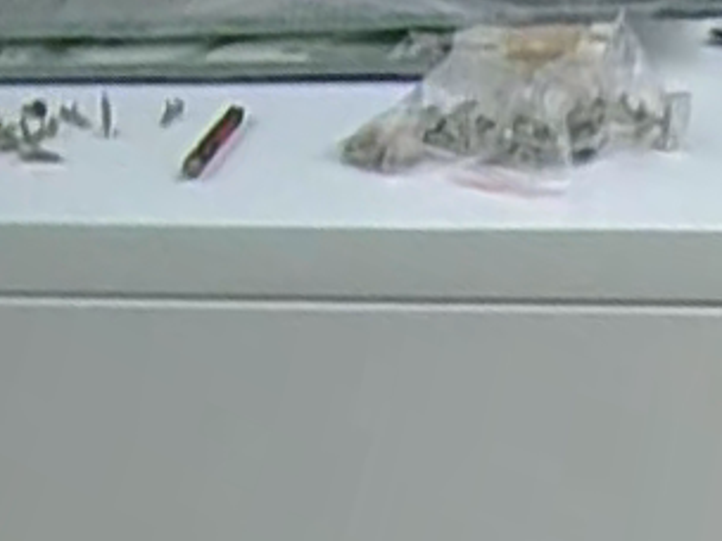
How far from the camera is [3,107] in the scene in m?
0.497

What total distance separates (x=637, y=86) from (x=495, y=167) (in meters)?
0.065

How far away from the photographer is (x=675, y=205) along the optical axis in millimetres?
434

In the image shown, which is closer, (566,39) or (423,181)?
(423,181)

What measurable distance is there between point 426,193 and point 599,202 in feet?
0.176

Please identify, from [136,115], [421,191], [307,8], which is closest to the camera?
[421,191]

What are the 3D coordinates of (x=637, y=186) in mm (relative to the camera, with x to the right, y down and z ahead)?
(88, -27, 443)

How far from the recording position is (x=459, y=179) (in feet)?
1.438

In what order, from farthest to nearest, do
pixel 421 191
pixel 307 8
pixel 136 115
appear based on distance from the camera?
pixel 307 8, pixel 136 115, pixel 421 191

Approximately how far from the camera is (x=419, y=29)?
0.540 metres

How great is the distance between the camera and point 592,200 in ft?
1.417

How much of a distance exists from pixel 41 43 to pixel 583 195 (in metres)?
0.236

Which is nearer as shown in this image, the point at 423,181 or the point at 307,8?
the point at 423,181

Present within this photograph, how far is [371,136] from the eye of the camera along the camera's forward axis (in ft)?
1.516

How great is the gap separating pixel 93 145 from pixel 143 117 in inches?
1.12

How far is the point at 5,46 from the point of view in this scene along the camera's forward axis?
548 mm

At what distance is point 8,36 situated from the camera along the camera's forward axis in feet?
1.812

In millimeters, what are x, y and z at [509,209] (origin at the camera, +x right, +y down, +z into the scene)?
(45, -18, 425)

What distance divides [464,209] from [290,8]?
0.166 m

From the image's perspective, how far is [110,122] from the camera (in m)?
0.493

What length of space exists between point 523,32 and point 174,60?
0.439ft

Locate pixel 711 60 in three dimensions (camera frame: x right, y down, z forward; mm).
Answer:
(139, -84, 557)

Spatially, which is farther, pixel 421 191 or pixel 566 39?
pixel 566 39
